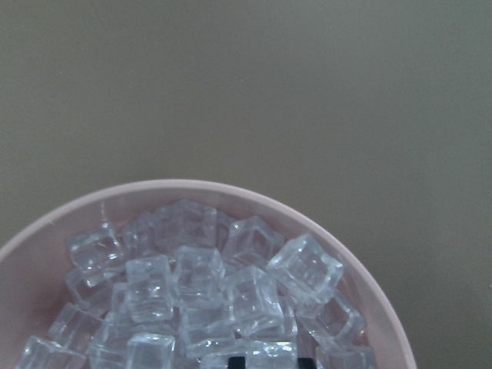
Query: The ice at (303, 267) width (meters)?
Result: 0.029 m
Query: What is the distance between the camera and the ice at (303, 267) (meters)?
Result: 0.154 m
